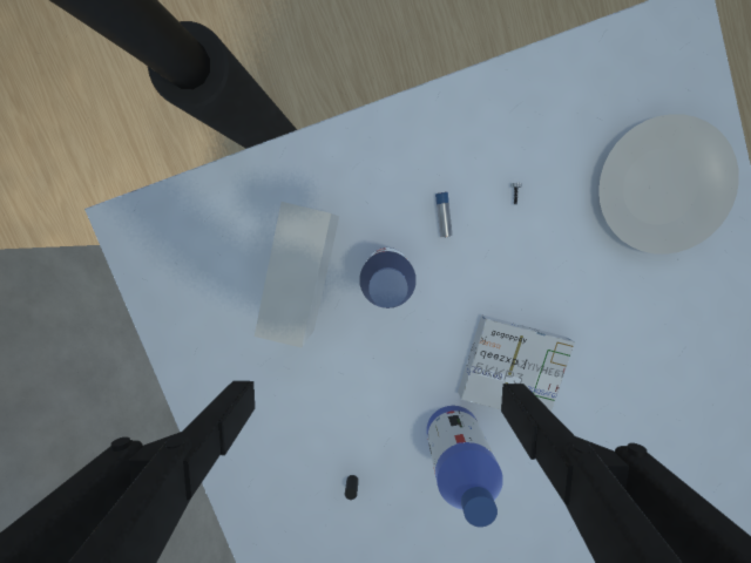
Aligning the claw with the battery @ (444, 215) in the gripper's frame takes 3 inches right and 3 inches up.
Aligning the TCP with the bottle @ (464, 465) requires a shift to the right.
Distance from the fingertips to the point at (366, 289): 7 inches.
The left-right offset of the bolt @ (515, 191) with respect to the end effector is 6 inches right.
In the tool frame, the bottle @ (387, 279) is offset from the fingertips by 0 inches right, 1 inch up and 6 inches forward.
